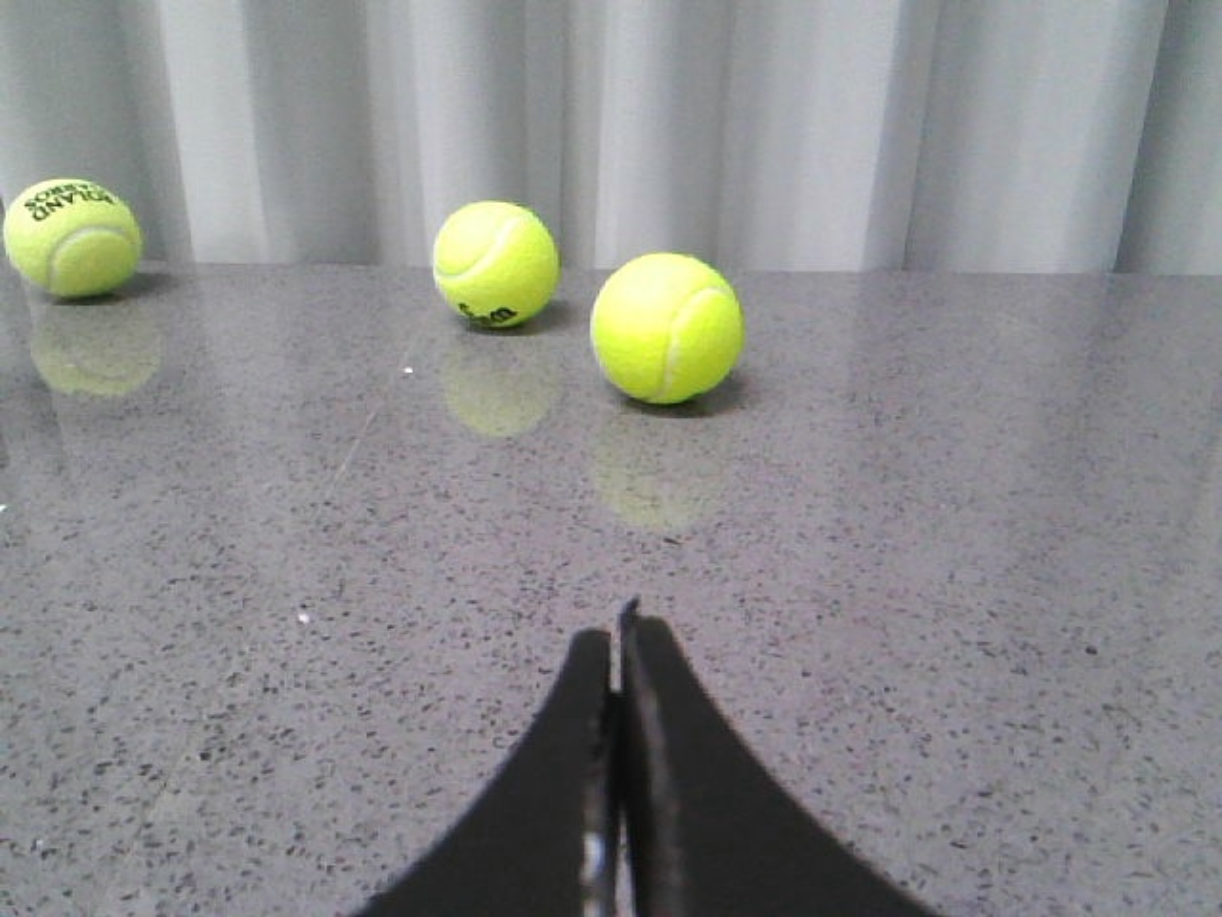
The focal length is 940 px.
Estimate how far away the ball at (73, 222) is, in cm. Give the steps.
Actual size ≈ 6.5 cm
Opposite edges: (73, 178), (73, 297)
Size in pixels = 297 − 178 = 119 px
Distance from the camera = focal length × actual size / size in pixels = 940 × 6.5 / 119 = 51.3 cm
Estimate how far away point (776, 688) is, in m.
0.25
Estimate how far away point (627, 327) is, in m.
0.39
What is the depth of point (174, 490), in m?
0.34
